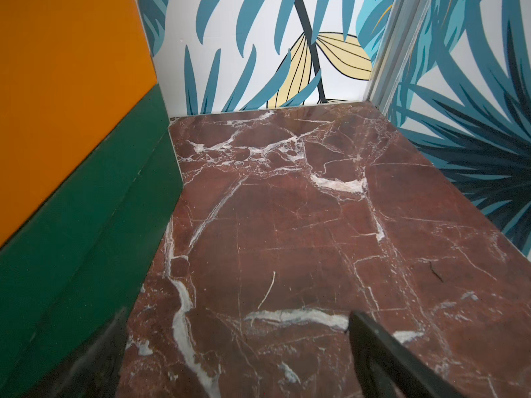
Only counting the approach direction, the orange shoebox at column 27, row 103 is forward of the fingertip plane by 3.8cm.
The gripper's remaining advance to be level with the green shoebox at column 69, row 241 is 3.4cm.
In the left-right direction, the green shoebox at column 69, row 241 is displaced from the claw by 9.1cm to the left.
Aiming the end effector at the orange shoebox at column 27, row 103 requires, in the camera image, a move up.
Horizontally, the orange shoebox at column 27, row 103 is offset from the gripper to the left.
